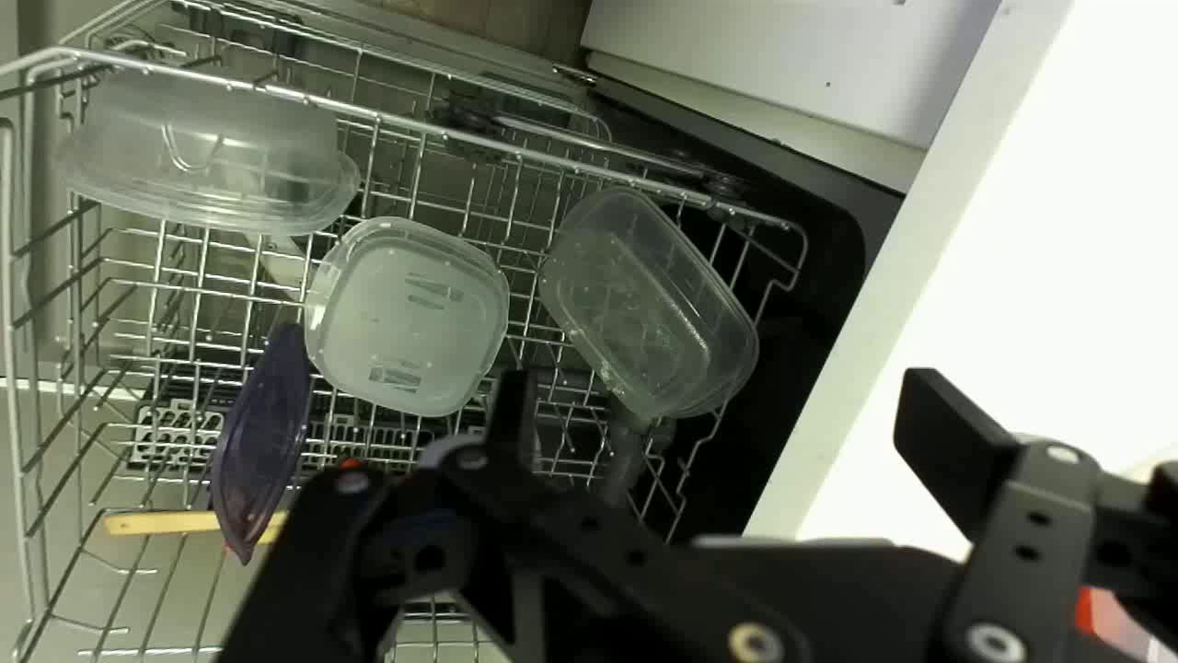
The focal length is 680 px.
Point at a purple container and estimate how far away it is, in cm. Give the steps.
Position in the image: (268, 436)
Edges: (225, 543), (301, 328)
Size in pixels = sqrt((301 - 225)^2 + (543 - 328)^2) = 228 px
True size ≈ 17.2 cm
Depth = focal length * true size / size in pixels = 680 * 17.2 / 228 = 51.3 cm
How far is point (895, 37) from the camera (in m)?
0.401
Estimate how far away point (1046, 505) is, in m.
0.096
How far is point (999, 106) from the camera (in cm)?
29.8
